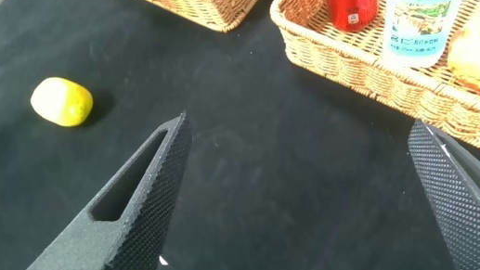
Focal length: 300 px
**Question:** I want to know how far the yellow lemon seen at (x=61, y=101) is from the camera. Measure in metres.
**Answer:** 0.398 metres

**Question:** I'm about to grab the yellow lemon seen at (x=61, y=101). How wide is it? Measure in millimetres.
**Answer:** 75 millimetres

